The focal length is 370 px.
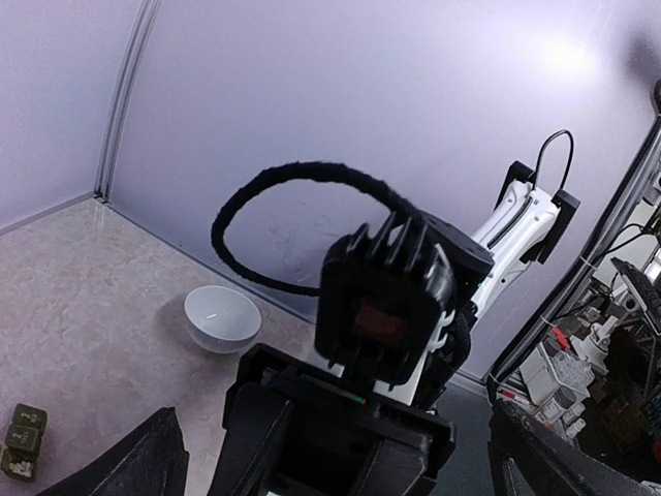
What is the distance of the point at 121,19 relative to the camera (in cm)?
55.2

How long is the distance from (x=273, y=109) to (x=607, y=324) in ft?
4.205

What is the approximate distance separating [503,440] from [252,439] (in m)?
0.080

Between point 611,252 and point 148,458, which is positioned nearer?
point 148,458

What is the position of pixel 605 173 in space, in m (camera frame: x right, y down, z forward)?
(0.512, -0.141, 0.539)

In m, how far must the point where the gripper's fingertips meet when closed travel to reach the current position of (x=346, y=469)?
0.054

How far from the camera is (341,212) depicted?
68.5 centimetres

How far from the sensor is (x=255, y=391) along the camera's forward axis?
0.128 meters

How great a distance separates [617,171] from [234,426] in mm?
737

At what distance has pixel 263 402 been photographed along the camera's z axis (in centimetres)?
12.4

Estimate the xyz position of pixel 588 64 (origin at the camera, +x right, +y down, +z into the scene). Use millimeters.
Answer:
(456, -327, 479)

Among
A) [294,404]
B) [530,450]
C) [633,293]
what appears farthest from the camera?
[633,293]

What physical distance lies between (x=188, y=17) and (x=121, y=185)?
1.392ft

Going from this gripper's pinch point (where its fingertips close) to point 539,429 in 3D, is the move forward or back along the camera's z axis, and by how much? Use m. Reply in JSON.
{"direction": "back", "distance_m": 0.023}

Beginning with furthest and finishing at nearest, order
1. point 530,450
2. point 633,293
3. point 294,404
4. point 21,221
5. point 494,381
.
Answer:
point 494,381 > point 21,221 > point 633,293 > point 294,404 > point 530,450

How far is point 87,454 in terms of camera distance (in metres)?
0.300

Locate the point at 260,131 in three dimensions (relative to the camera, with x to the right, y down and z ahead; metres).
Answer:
(-0.134, -0.221, 0.661)

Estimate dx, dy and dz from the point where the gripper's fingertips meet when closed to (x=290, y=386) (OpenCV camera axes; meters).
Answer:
(-0.017, 0.003, 0.040)

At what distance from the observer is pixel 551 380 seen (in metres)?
0.699

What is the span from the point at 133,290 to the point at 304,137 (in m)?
0.405

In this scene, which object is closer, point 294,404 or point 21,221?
point 294,404

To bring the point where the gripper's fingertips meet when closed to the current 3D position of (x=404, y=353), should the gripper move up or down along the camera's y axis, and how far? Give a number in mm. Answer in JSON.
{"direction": "up", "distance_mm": 20}

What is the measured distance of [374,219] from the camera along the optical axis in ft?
2.216

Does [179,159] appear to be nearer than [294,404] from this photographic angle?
No

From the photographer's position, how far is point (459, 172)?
608 mm

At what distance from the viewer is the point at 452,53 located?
1.756ft

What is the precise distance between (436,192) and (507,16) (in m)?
0.350
